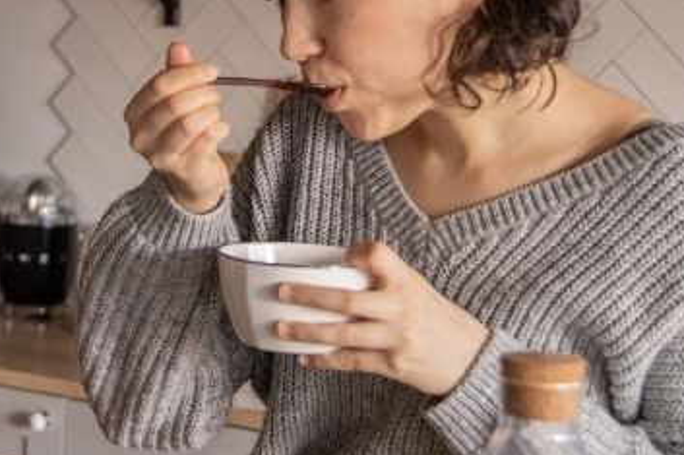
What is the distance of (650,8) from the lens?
2796 mm

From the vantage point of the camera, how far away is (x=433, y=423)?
1.33 metres

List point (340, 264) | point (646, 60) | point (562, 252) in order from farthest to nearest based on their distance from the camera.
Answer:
point (646, 60)
point (562, 252)
point (340, 264)

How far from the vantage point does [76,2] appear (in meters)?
3.37

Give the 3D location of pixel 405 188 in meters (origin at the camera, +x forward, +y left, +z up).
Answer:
(1.68, -0.06, 0.04)

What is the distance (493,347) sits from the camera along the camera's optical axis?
1.32 meters

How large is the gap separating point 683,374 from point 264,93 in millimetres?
1738

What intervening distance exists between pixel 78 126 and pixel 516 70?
1.90m

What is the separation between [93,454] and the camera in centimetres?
275

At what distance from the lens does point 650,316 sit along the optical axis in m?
1.50

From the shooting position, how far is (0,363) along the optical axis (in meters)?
2.83

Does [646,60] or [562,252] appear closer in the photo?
[562,252]

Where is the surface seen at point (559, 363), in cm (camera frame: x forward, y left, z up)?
(102, -12, -8)

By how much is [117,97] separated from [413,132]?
1688 millimetres

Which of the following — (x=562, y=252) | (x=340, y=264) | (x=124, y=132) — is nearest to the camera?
(x=340, y=264)

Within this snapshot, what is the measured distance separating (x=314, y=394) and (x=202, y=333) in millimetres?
121

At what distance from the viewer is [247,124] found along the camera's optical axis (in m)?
3.15

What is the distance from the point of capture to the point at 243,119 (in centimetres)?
315

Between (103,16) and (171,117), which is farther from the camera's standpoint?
(103,16)

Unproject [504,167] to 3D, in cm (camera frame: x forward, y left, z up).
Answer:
(163, -15, 5)

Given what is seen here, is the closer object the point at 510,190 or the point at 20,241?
the point at 510,190

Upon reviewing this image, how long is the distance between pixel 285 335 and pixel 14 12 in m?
2.35

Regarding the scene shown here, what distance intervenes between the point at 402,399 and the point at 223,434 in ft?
3.41
